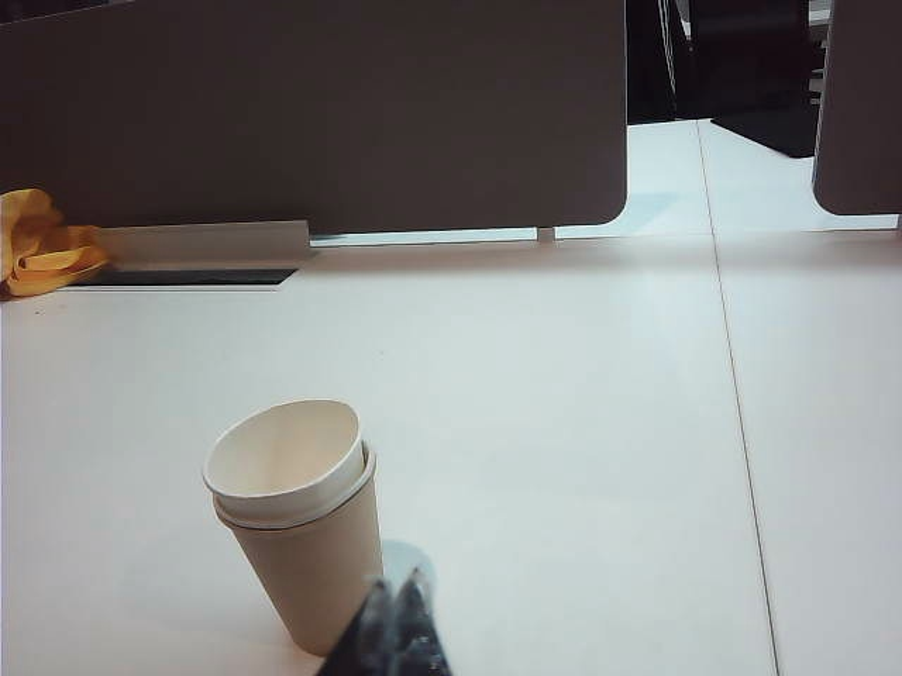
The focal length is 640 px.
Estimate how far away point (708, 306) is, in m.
0.611
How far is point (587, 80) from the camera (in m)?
0.719
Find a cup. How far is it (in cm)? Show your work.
Position in the image: (289, 472)
Opposite edges: (256, 415), (366, 595)
Span in pixels = √((366 - 256)² + (595 - 415)²) = 211 px
Real span ≈ 10.6 cm
Depth = focal length · real span / span in pixels = 640 · 10.6 / 211 = 32.2 cm
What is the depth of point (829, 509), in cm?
36.8
